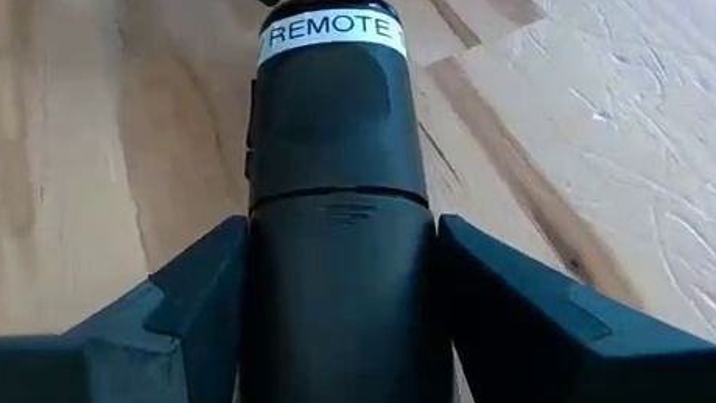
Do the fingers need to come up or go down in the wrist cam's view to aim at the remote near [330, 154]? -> Up
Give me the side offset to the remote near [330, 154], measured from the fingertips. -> Left: 0.6 centimeters
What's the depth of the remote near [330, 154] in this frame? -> 10.4 centimeters
